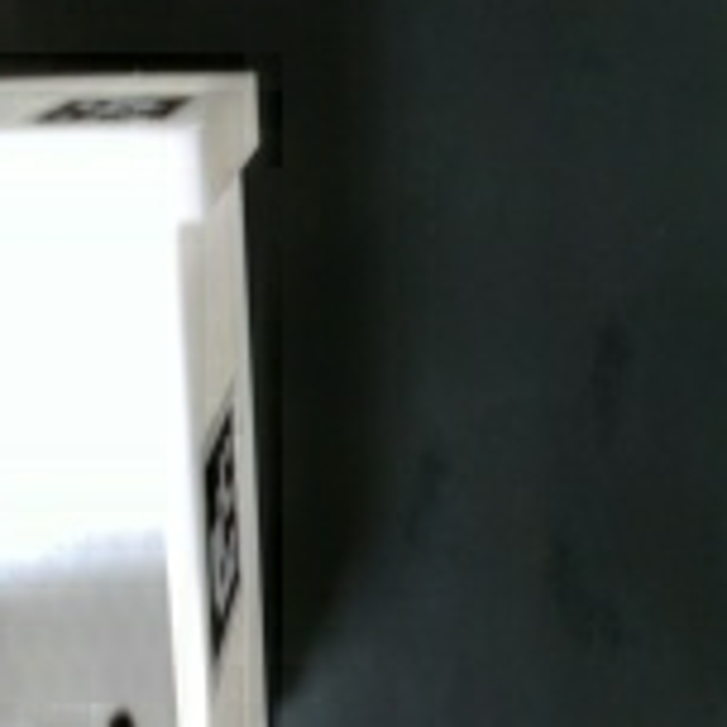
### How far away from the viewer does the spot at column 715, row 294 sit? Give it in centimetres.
14.8

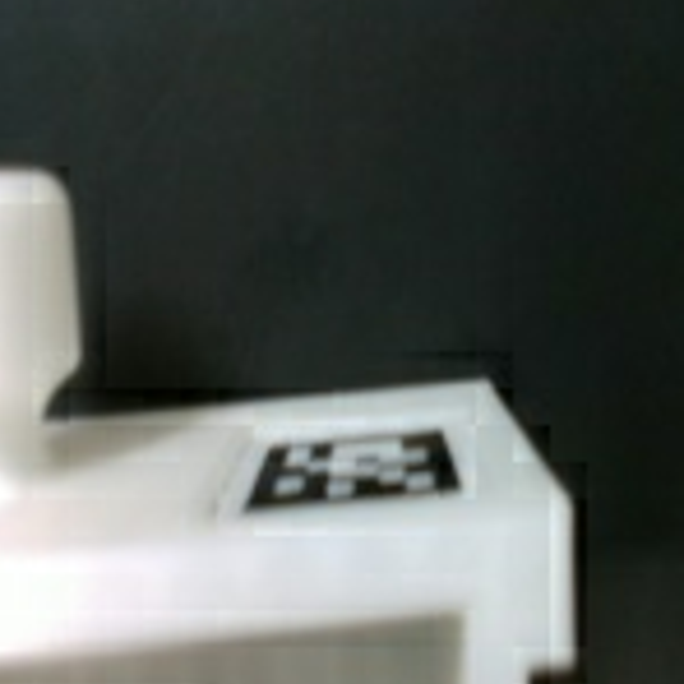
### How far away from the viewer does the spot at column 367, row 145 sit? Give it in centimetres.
9.8

